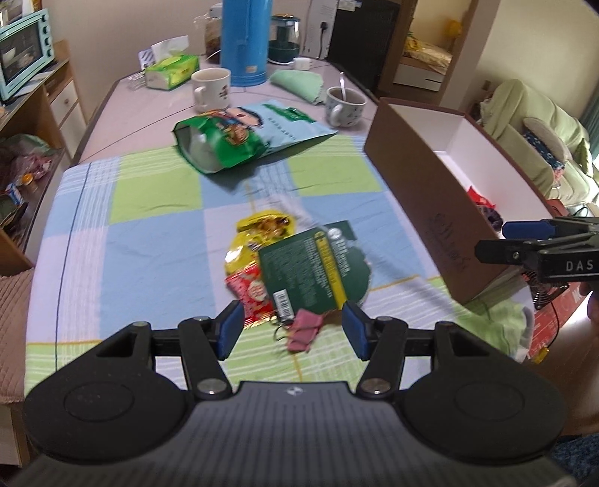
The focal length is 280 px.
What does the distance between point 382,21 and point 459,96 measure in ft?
4.008

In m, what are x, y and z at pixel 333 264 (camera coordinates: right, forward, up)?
(0.040, 0.288, -0.027)

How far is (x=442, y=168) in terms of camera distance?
323mm

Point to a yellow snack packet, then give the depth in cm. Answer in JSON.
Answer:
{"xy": [262, 229], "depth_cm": 34.7}

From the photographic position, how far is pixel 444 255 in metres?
0.347

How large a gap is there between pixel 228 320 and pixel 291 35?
2.960ft

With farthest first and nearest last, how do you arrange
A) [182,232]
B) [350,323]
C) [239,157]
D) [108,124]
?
[108,124] → [239,157] → [182,232] → [350,323]

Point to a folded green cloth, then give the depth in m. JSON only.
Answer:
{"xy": [300, 84], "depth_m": 0.619}

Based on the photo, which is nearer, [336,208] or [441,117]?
[336,208]

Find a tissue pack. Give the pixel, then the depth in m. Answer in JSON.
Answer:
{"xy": [172, 71], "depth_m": 0.579}

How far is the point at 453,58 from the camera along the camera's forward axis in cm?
157.1

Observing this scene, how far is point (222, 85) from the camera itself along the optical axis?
48.9 centimetres

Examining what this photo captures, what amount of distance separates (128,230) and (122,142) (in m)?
0.247

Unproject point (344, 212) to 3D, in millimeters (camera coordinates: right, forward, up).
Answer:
(73, 404, 38)

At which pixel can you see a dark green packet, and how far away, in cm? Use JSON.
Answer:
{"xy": [311, 274], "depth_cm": 29.1}

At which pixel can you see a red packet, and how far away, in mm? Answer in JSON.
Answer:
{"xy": [251, 296], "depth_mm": 292}

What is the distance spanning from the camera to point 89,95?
996 mm

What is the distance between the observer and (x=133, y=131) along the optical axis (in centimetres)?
48.4

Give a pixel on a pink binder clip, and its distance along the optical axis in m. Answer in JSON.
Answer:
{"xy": [303, 332], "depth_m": 0.274}

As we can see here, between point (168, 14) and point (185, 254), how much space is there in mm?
1220

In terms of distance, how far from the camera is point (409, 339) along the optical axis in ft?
0.292

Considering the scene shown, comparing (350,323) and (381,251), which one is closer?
(350,323)

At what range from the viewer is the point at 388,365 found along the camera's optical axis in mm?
70
